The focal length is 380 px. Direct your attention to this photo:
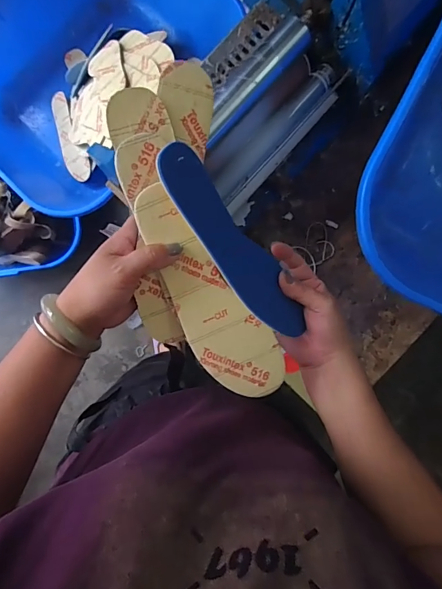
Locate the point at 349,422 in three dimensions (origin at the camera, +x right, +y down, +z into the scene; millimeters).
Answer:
(134, 134, 412)

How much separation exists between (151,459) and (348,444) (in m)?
0.254

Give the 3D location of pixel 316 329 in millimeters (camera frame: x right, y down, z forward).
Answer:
(100, 37, 412)

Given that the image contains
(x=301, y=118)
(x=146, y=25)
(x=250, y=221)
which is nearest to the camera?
(x=301, y=118)

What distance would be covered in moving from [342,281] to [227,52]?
16.41 inches

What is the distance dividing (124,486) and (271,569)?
0.290ft

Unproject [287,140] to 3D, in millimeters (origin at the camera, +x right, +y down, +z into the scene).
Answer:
(101, -237, 594)

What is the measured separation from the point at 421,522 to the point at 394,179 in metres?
0.453

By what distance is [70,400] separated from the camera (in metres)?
1.375

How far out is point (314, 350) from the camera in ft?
1.372

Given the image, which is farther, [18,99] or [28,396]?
[18,99]

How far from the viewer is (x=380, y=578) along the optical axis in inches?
8.17

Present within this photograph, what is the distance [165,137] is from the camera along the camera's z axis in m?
0.336

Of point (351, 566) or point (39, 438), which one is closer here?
point (351, 566)

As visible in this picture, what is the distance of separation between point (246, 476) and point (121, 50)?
0.719 m

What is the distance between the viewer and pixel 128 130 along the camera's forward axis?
326mm

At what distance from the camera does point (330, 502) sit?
235mm

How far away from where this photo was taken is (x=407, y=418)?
1.473m

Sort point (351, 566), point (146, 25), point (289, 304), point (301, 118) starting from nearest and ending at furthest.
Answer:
point (351, 566)
point (289, 304)
point (301, 118)
point (146, 25)

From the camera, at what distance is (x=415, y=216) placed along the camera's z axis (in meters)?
0.626

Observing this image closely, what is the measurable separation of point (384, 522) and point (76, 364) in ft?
1.105

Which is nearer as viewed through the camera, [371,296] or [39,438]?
[39,438]

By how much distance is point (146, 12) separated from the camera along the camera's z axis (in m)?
0.932
